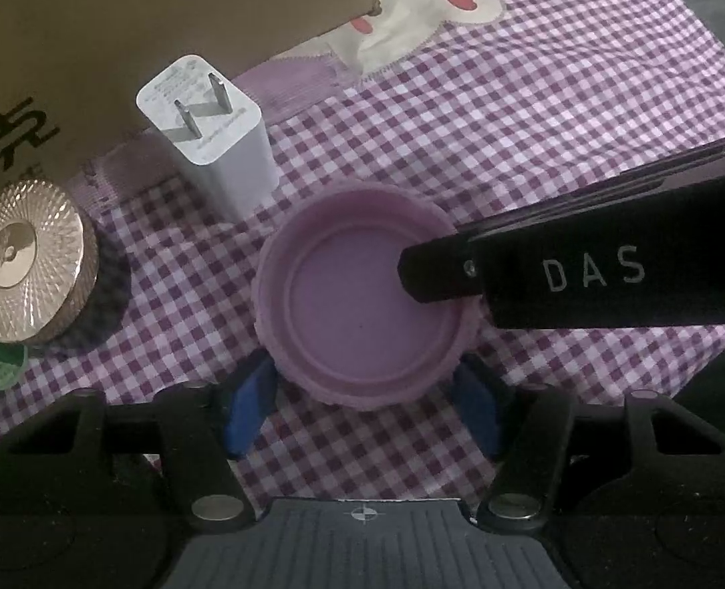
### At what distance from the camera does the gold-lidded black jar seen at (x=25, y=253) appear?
Depth: 5.2 in.

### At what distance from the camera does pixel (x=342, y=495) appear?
Depth: 6.1 in.

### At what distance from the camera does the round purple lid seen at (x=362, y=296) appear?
Depth: 6.1 in.

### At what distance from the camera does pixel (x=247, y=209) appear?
Depth: 6.8 in.

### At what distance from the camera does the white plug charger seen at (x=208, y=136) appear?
Depth: 5.4 in.

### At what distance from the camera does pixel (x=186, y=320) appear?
Depth: 6.7 in.

